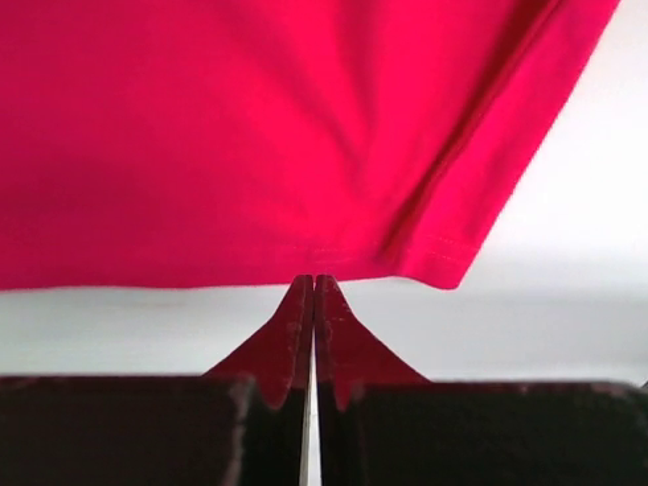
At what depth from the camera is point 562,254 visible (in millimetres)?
240

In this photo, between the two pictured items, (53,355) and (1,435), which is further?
(53,355)

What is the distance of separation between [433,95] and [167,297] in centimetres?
13.3

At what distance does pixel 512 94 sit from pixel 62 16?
0.134m

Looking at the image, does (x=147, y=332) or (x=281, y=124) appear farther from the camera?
(x=147, y=332)

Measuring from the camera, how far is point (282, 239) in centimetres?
20.0

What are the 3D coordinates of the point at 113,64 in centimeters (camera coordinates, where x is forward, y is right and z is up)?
(14.4, -6.0, 5.1)

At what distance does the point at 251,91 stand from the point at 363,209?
0.203 feet

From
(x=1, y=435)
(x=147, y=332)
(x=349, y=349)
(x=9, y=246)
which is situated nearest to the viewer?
(x=1, y=435)

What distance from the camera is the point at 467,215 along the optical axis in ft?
0.636

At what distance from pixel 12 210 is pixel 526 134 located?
6.89 inches

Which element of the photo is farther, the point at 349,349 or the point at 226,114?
the point at 226,114

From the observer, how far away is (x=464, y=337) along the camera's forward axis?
0.274m

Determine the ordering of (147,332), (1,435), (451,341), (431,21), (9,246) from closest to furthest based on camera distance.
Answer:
(1,435) < (431,21) < (9,246) < (147,332) < (451,341)

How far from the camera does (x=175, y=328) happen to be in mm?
230

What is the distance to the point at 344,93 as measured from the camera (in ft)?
0.526

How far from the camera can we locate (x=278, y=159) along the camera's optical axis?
0.573 feet

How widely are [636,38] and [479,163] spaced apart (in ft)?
0.212

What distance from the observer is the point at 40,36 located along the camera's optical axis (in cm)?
13.6

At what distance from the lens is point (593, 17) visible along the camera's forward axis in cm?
14.9

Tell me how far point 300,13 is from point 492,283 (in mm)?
159

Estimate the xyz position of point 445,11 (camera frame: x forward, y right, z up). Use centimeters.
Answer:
(14.7, 3.5, 6.7)

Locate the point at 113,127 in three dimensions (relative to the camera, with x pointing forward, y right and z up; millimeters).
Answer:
(157, -65, 36)
